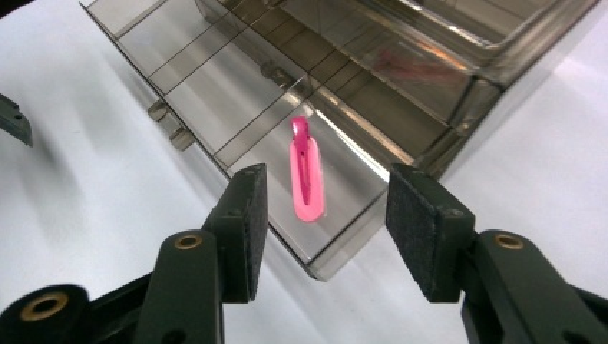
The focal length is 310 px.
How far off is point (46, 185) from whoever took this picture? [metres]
Roughly 0.216 m from the viewpoint.
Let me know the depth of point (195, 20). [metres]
It's about 0.267 m away.
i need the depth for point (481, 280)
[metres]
Close to 0.066 m.
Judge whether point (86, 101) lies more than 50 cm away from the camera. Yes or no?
no
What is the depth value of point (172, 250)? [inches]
That's 2.6 in.
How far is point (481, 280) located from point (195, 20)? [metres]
Close to 0.284 m.
